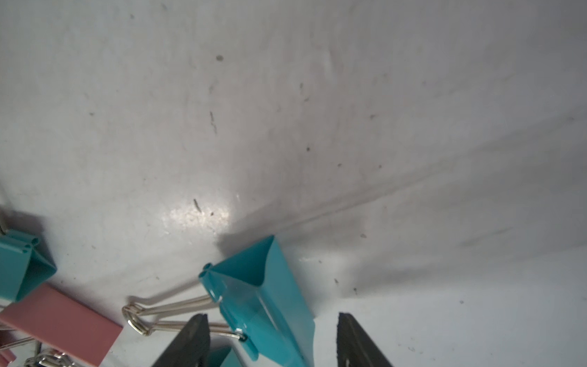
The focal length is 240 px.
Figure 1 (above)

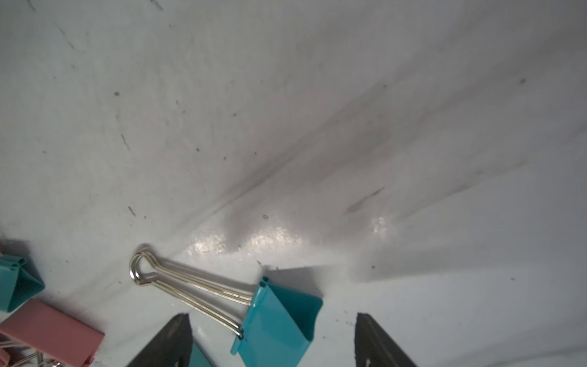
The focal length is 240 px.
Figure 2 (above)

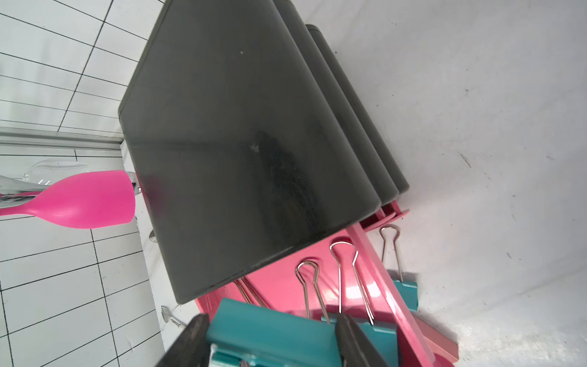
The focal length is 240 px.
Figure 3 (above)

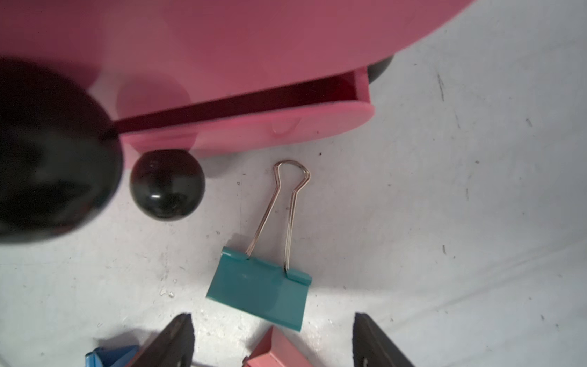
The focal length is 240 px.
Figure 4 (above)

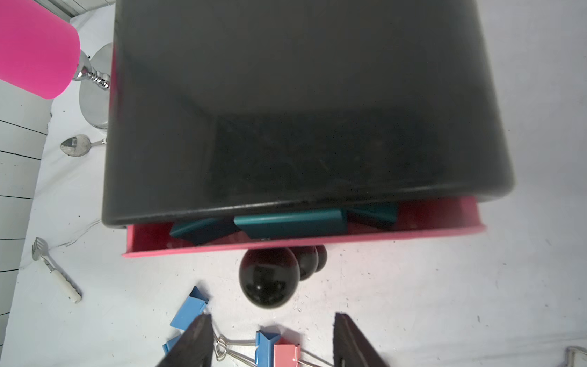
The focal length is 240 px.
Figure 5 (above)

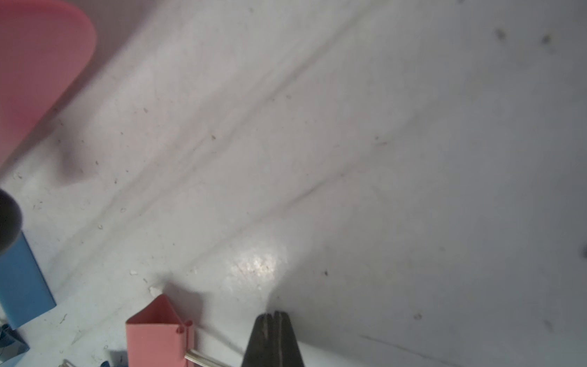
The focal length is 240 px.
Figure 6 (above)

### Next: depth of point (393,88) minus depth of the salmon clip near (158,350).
Something like -1.1 inches.

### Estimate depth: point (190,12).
Around 3.1 inches.

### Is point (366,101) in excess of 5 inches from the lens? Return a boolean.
False

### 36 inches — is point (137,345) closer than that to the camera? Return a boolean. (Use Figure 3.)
True

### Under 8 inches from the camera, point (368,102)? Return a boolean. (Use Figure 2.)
True

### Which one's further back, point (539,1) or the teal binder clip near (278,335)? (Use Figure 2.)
I'd go with the teal binder clip near (278,335).

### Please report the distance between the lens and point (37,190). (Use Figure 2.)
It's 4.0 inches away.

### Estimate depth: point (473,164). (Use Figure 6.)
Close to 2.7 inches.

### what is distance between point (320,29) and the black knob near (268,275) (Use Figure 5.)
That's roughly 4.1 inches.

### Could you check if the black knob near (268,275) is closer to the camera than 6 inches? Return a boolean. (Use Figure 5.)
True

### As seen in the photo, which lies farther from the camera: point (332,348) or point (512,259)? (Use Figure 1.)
The more distant is point (332,348).

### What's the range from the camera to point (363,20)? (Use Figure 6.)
About 2.7 inches.

